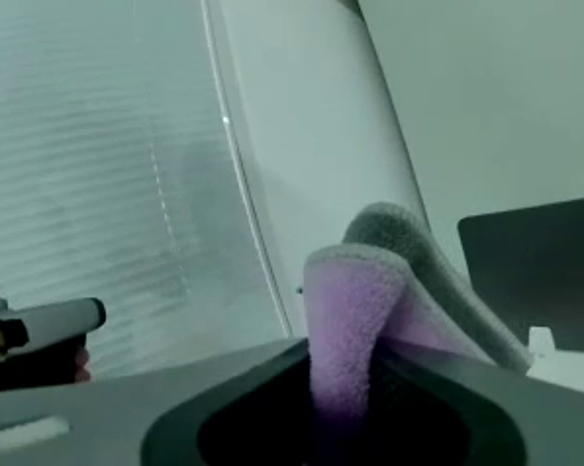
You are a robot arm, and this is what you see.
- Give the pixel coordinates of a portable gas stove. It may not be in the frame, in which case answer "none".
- none
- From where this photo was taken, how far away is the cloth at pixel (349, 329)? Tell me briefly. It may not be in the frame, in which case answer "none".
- The depth is 8.8 centimeters.
